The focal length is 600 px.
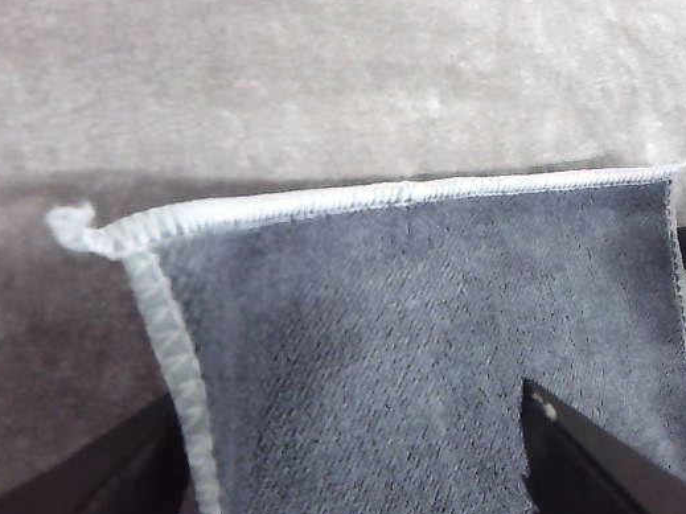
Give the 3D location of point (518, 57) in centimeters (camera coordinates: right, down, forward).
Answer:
(6.7, -7.7, 23.0)

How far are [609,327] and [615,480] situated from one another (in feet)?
0.513

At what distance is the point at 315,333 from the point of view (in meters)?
0.159

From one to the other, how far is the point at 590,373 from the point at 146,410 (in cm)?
16.5

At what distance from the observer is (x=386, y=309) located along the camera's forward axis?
0.567 ft

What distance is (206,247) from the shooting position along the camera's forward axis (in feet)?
0.450

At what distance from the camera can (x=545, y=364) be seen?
0.204 meters

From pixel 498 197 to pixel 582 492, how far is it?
5.08 inches

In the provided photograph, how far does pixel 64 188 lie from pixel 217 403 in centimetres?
5.8

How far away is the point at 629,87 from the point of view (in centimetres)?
27.0

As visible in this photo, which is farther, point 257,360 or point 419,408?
point 419,408

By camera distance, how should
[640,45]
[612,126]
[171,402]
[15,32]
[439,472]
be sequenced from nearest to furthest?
1. [171,402]
2. [15,32]
3. [439,472]
4. [612,126]
5. [640,45]

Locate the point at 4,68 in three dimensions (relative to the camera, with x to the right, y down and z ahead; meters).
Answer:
(-0.072, -0.041, 0.131)

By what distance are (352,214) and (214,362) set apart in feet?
0.200

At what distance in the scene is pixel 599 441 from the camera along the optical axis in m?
0.098

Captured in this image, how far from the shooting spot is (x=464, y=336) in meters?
0.187

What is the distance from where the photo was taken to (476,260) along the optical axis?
0.196 metres

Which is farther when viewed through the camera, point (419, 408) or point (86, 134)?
point (419, 408)

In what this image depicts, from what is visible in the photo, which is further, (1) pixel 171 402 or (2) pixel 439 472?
(2) pixel 439 472

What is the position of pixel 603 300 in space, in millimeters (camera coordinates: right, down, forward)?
(100, 17, 229)

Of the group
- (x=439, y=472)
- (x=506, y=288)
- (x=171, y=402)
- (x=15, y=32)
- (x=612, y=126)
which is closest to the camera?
(x=171, y=402)

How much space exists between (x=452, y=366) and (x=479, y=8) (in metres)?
0.133

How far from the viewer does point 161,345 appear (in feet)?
0.405
